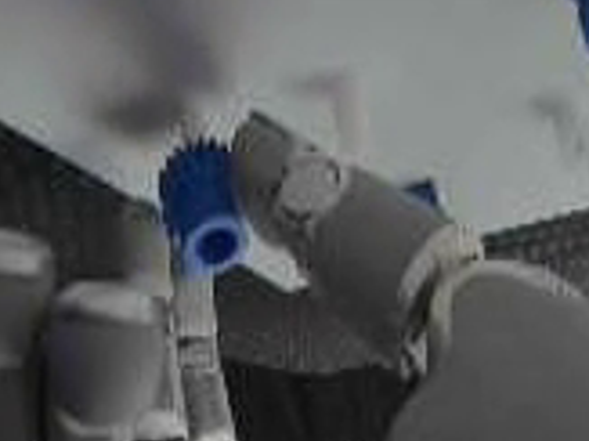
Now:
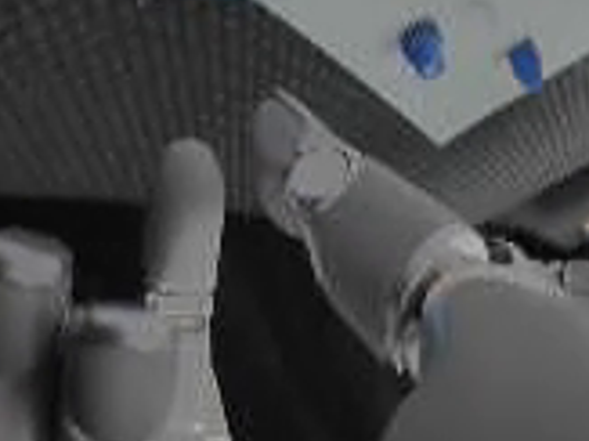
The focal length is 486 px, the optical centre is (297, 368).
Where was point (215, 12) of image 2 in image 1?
out of view
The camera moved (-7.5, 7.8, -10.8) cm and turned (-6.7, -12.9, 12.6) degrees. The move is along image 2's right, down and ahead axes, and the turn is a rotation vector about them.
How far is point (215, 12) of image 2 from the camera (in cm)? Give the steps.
Same point in image 1: out of view, so can't triangulate
Depth ≈ 17.5 cm
